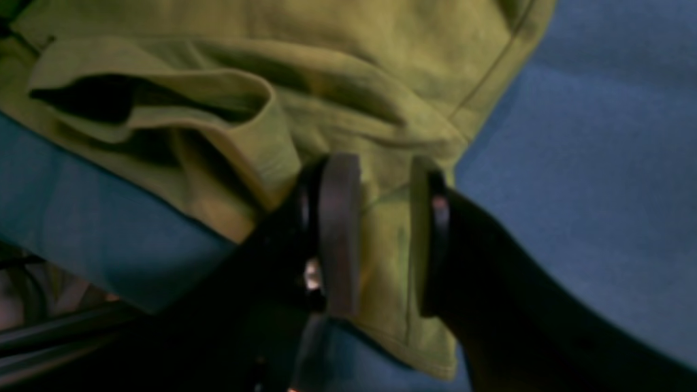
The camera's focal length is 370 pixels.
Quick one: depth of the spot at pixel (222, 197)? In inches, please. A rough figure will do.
Along the camera's viewing axis, the spot at pixel (222, 197) is 6 inches out.
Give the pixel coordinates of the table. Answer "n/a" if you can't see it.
(625, 127)
